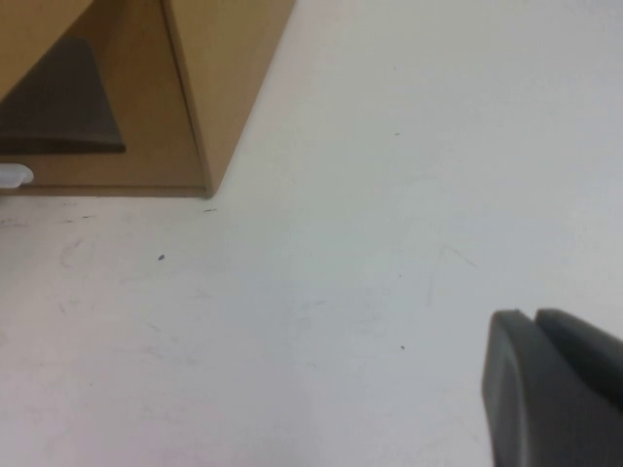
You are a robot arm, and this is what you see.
**Say which is nearer to the lens: point (305, 227) or point (489, 73).**
Point (305, 227).

**How much distance lies between point (426, 425) and point (467, 275), point to point? No need to be exact. Say it as you would aloud.**
Nine centimetres.

**How far is point (305, 227) from point (125, 162)? No need to be exact. Say it as you would aloud.**
Twelve centimetres.

**How far are point (489, 73) and point (369, 399) from each other? No need to be exact. Say it as you would aloud.**
Thirty-one centimetres.

**the depth at point (369, 399)? No need to be exact. Say it as you would aloud.**
Twenty-five centimetres.

**14 centimetres — is point (426, 425) closer than that to the camera? (Y/N)**
N.

**Between point (467, 275) and point (125, 162), which is nearer the lens?**
Point (467, 275).

